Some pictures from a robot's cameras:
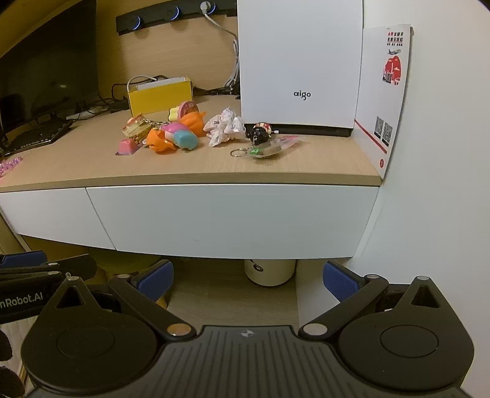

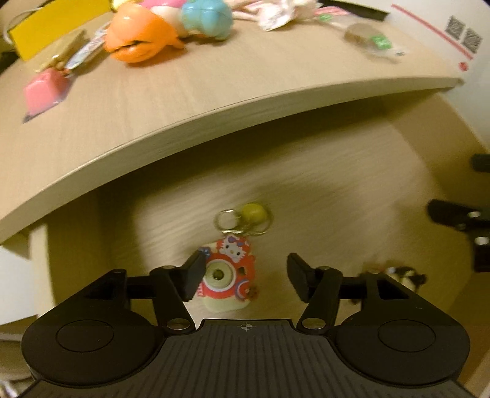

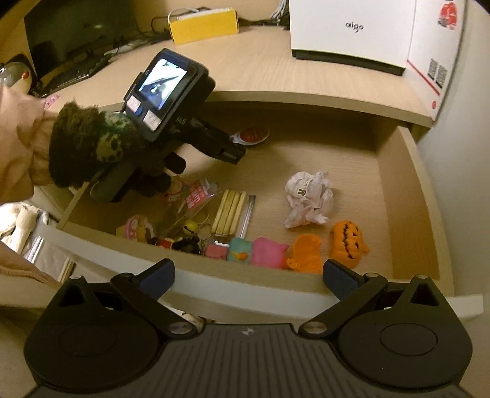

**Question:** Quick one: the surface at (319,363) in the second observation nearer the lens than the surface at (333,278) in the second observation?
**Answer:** Yes.

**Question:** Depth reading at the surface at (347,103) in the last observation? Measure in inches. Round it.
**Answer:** 10 in.

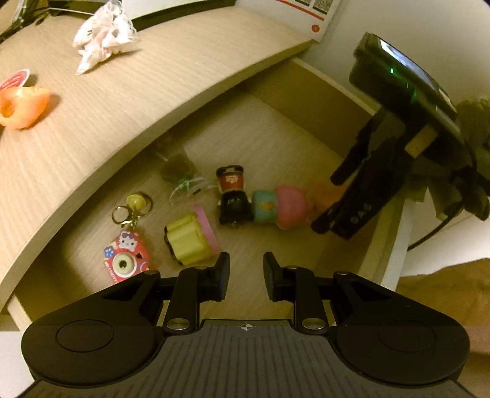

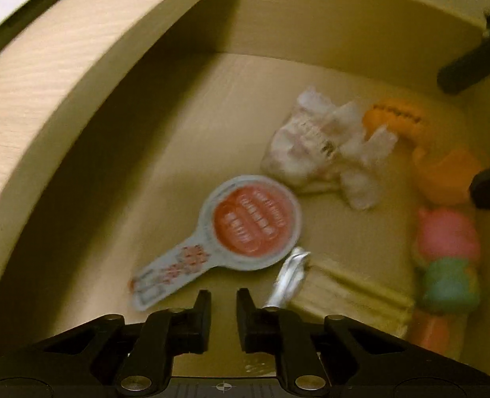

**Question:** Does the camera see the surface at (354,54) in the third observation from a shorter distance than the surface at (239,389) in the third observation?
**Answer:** No.

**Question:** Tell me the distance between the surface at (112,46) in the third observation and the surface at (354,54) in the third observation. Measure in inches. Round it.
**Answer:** 35 in.

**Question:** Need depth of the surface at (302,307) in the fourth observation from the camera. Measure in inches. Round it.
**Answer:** 3 in.

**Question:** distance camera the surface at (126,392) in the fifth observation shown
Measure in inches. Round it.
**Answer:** 2 in.

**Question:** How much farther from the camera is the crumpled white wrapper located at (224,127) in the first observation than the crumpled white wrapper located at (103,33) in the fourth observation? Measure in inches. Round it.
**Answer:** 10 in.

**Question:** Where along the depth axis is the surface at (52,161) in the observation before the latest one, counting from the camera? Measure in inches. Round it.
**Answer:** 4 in.

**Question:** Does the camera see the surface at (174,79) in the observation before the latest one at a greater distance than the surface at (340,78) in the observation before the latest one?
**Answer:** No.

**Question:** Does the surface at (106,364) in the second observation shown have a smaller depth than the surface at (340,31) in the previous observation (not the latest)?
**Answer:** Yes.

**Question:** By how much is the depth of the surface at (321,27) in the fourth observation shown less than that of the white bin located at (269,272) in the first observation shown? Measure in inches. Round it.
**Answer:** 29 in.

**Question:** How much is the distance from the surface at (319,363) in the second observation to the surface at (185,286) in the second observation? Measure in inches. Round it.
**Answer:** 3 in.

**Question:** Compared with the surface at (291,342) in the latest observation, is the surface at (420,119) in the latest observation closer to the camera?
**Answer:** No.

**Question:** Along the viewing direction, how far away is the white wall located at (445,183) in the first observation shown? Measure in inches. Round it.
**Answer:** 6 in.

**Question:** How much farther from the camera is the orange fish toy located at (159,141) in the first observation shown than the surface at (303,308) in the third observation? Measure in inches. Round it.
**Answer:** 9 in.

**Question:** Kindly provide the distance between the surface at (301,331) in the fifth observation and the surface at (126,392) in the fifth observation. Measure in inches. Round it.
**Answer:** 2 in.

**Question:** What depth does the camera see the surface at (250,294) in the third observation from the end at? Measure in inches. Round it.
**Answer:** 5 in.

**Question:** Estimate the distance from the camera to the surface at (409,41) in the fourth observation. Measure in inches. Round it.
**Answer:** 8 in.

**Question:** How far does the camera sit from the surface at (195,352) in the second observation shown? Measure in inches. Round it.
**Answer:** 2 in.

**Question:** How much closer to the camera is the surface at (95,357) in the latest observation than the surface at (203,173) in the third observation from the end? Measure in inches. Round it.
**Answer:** 11 in.

